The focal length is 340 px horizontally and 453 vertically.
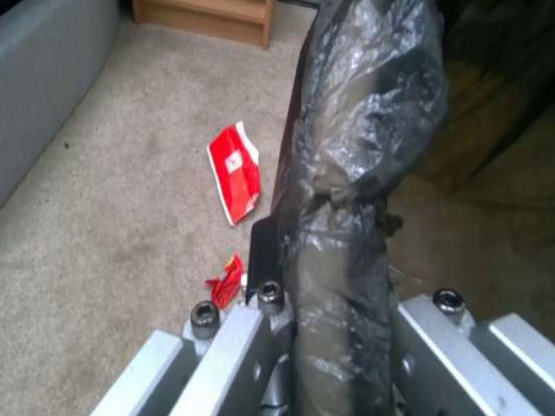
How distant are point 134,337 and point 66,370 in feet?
0.274

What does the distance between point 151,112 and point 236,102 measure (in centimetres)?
19.1

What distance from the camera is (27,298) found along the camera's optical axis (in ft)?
1.483

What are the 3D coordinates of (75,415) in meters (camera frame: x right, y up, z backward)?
(-0.242, -0.187, -0.400)

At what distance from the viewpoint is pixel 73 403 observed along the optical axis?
40.6 cm

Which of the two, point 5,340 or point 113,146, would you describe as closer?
point 5,340

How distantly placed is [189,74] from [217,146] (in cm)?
25.0

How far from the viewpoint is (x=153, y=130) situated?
0.689 meters

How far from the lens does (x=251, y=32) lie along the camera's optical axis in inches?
37.40

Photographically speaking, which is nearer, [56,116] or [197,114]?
[56,116]

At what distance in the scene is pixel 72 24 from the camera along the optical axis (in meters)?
0.638

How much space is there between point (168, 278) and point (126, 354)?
0.331 feet

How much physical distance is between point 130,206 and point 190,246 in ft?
0.395

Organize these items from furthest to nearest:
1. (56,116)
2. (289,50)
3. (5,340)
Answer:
(289,50)
(56,116)
(5,340)

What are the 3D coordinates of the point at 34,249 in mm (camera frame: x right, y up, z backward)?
(-361, -46, -492)

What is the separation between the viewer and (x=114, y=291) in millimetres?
487

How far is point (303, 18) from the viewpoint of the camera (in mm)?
1104

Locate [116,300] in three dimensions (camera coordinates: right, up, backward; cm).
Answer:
(-23.1, -9.9, -48.1)

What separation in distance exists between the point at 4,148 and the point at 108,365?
309 mm

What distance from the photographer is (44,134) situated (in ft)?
1.957

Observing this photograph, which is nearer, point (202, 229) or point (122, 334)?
point (122, 334)

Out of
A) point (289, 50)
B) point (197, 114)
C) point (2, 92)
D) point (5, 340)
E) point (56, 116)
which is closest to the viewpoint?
point (5, 340)

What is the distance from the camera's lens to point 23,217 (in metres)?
0.518
